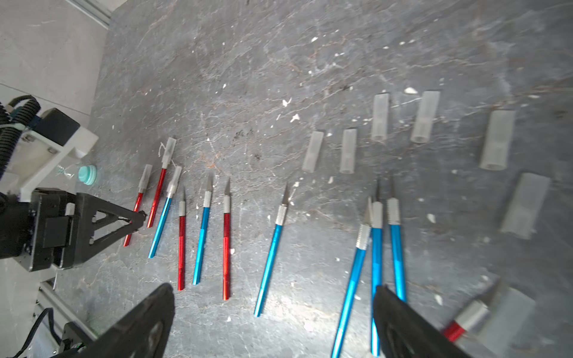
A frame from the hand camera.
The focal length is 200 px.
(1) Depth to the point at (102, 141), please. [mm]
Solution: Approx. 466 mm.
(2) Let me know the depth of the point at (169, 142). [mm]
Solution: Approx. 325 mm.
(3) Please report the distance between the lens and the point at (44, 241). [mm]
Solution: Approx. 178 mm.
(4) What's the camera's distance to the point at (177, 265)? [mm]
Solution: Approx. 289 mm.
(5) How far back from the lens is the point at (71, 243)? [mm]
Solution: Approx. 192 mm.
